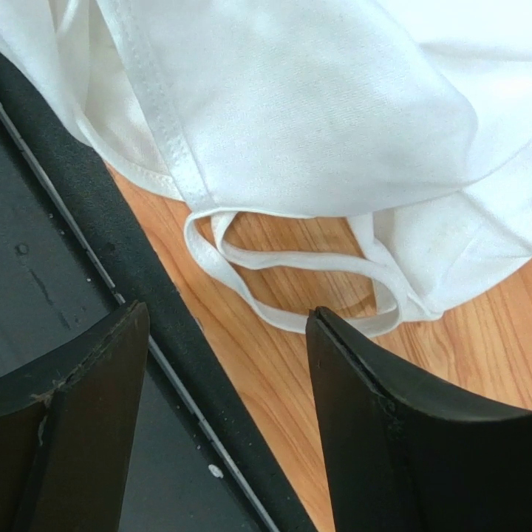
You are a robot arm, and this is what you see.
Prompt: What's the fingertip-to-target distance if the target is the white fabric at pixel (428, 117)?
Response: 8.1 cm.

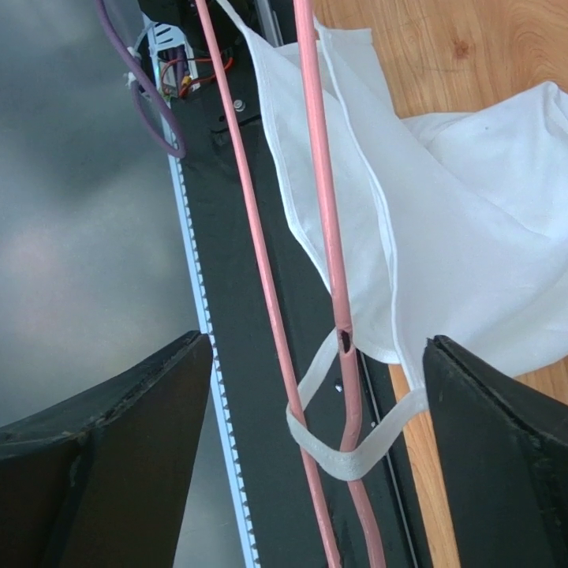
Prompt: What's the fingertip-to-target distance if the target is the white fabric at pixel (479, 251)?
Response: 18.6 cm.

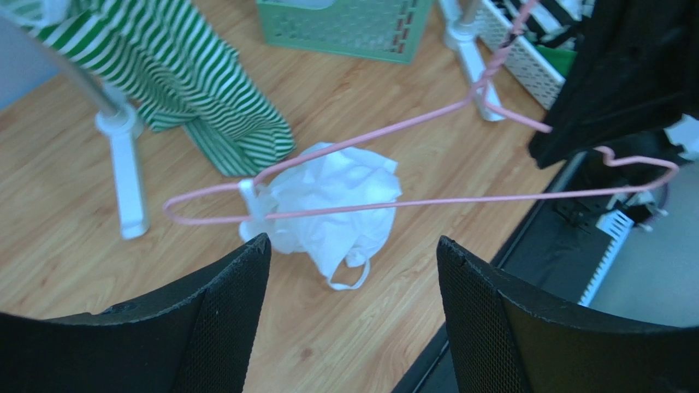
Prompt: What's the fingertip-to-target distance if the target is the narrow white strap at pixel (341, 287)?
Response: 35.7 cm.

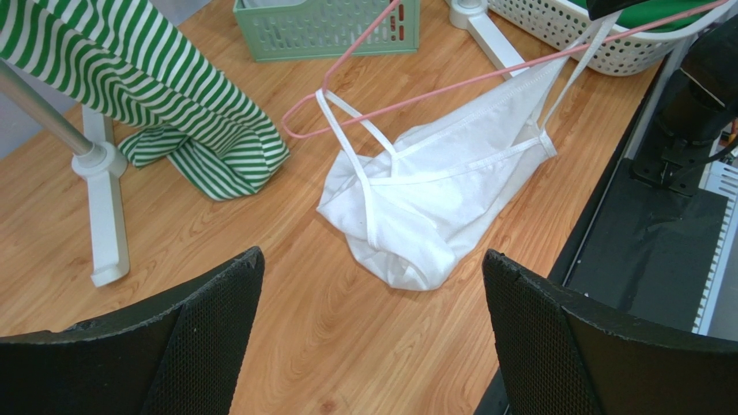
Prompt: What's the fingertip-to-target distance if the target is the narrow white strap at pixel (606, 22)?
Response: 29.0 cm.

